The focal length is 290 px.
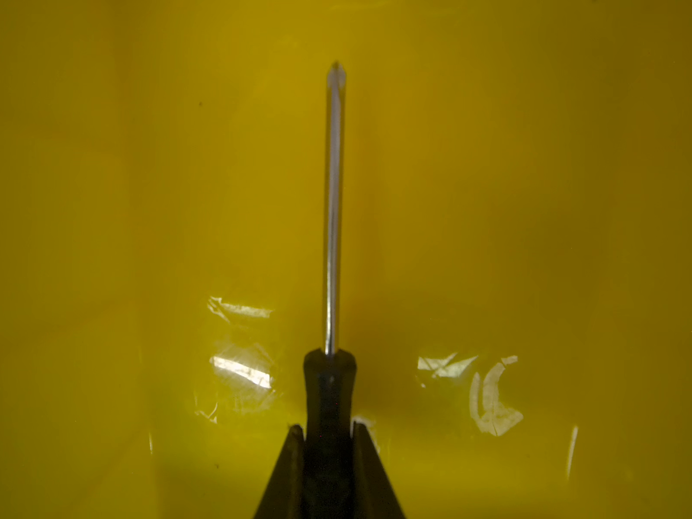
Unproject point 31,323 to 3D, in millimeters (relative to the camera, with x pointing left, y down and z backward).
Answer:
(79, 15, -68)

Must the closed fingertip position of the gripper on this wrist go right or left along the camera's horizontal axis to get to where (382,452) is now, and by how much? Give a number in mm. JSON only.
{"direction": "right", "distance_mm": 21}

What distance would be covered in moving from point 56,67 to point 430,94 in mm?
98

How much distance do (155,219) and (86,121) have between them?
0.029 m

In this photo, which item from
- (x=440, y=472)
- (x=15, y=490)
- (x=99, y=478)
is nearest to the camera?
(x=15, y=490)

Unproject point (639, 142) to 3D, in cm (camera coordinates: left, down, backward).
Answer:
(-7.9, -3.0, -8.5)

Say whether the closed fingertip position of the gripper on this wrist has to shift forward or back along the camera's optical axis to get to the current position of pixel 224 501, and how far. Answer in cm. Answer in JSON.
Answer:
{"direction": "forward", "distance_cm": 2.1}

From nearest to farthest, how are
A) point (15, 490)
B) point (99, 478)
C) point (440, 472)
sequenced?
1. point (15, 490)
2. point (99, 478)
3. point (440, 472)

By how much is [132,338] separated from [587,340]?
148mm

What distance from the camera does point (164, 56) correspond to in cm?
8.4

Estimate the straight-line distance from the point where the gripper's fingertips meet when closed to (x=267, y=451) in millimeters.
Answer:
35

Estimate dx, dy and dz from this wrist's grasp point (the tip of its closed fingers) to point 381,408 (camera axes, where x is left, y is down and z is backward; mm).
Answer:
(-20, -2, -14)

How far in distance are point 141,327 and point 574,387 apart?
0.147 m

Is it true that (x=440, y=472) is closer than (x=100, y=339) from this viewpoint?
No

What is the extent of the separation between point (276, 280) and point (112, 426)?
2.76 inches

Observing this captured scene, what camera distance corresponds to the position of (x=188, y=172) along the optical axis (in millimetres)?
89

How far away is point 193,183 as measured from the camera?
8.9 centimetres

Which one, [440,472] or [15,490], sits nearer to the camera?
[15,490]

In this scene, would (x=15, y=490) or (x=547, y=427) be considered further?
(x=547, y=427)

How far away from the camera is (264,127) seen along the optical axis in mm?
87

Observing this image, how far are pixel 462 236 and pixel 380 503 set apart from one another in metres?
0.069

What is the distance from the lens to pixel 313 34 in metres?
0.084

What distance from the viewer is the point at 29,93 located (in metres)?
0.066

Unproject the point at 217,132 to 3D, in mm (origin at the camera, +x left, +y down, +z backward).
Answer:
(39, -36, -87)

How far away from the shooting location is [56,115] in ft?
0.234

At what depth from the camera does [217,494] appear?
113 millimetres

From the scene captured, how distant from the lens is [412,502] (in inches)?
4.46
